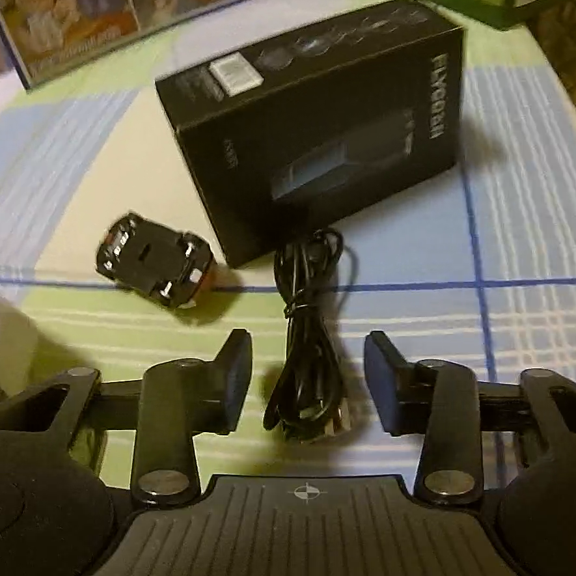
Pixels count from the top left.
Horizontal move in the image needed to bring the checked cloth at column 535, row 166 to the small black toy car: left.
Toward the small black toy car, the black box at column 321, row 121 must move in the image in this vertical direction: down.
Left/right direction to push the black box at column 321, row 121 to the checked cloth at column 535, row 166: right.
In image terms, the vertical direction the small black toy car must move to reach the checked cloth at column 535, row 166 is up.
